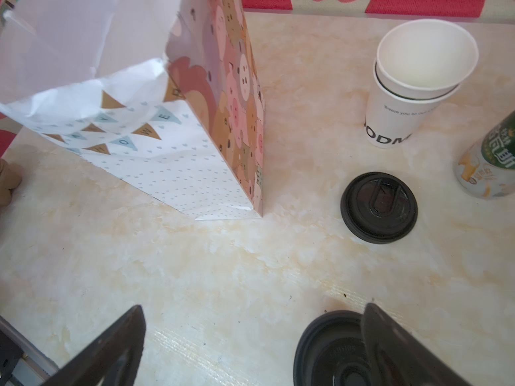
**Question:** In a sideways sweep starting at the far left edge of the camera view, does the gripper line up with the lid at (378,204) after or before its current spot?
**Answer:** after

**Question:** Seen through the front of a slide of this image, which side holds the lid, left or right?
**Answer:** right

